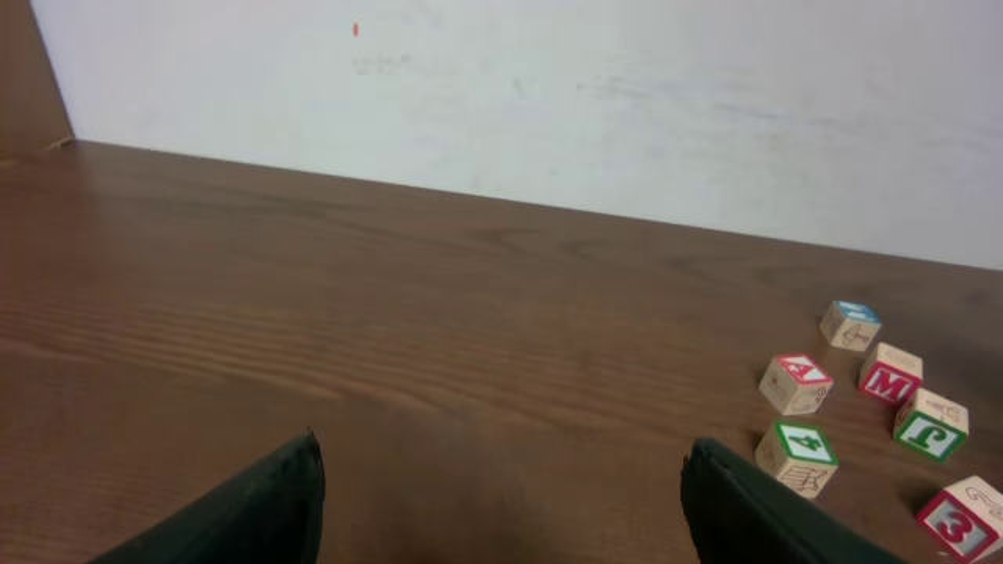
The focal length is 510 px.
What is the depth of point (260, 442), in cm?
28.8
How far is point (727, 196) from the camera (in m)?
0.588
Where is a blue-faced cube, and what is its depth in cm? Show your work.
Position in the image: (851, 321)
Edges: (845, 348), (854, 302)
Apparent span = √((854 - 845)² + (348 - 302)²) = 47 px
Real span ≈ 4.0 cm
Distance from the camera = focal length × real span / apparent span = 510 × 4.0 / 47 = 43.4 cm
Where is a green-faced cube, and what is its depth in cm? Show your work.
Position in the image: (931, 420)
Edges: (920, 452), (944, 398)
Apparent span = √((944 - 920)² + (452 - 398)²) = 59 px
Real span ≈ 4.0 cm
Distance from the camera = focal length × real span / apparent span = 510 × 4.0 / 59 = 34.6 cm
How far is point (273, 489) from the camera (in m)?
0.077
